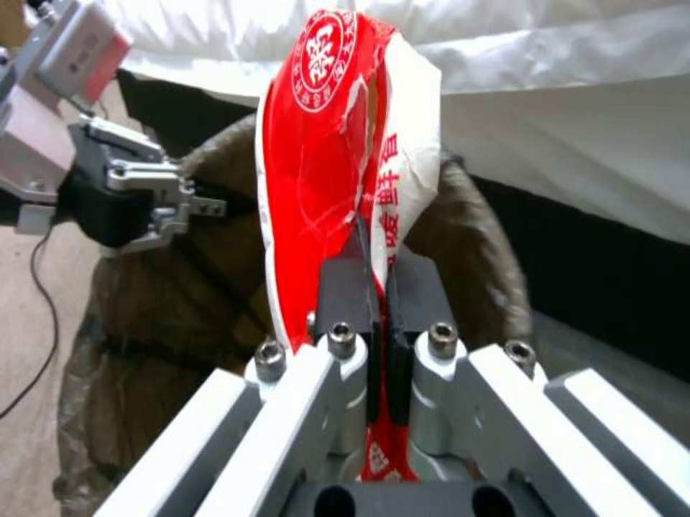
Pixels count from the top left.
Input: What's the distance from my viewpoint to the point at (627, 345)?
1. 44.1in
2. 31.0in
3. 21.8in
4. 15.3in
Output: 4. 15.3in
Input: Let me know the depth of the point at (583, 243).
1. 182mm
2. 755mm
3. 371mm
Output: 3. 371mm
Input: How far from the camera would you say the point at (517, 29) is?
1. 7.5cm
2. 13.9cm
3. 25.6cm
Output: 3. 25.6cm
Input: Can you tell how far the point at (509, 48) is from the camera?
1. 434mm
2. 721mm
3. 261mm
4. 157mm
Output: 3. 261mm
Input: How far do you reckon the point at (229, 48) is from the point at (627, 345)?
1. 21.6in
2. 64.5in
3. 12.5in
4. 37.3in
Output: 1. 21.6in
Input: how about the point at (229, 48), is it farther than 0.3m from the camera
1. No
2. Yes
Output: 2. Yes
